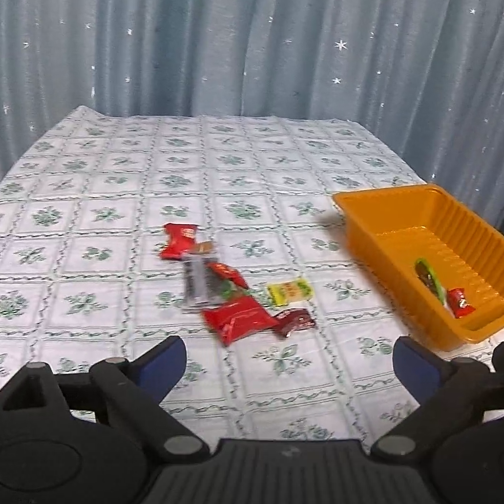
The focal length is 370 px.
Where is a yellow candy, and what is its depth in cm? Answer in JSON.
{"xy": [291, 291], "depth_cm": 40.8}
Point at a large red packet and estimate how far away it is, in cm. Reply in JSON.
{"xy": [241, 317], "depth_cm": 34.5}
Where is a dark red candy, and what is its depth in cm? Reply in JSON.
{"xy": [296, 321], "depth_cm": 37.1}
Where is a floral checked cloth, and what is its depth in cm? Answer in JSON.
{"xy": [114, 216], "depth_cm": 48.5}
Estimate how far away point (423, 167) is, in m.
1.16
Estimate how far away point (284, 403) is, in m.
0.31
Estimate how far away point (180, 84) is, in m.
0.87
